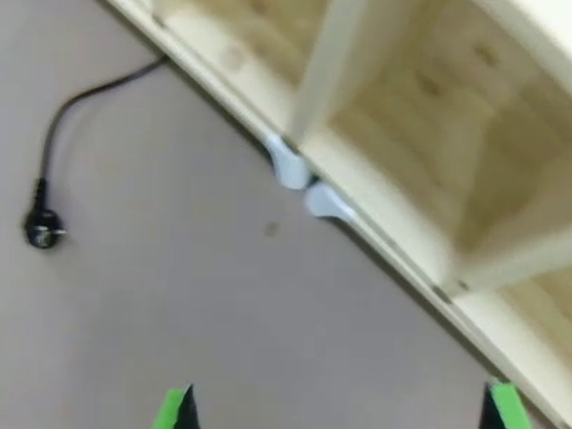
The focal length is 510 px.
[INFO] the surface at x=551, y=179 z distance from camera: 15.5 inches
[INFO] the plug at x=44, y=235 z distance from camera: 17.1 inches
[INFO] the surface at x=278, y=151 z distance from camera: 18.7 inches
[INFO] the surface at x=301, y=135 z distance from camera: 17.0 inches
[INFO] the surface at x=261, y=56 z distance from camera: 18.8 inches
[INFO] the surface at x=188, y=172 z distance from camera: 19.8 inches
